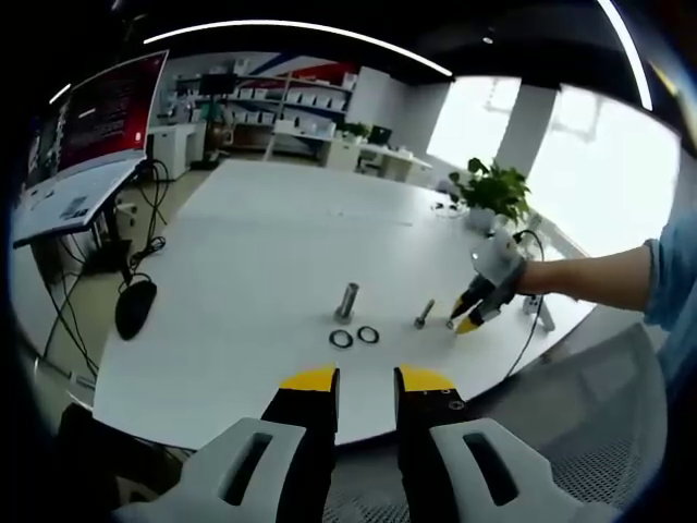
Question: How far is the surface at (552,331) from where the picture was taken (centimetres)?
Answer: Maybe 49.1 centimetres.

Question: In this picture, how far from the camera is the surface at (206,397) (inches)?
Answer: Looks like 7.5 inches.

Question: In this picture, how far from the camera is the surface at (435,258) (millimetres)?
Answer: Its depth is about 629 millimetres.

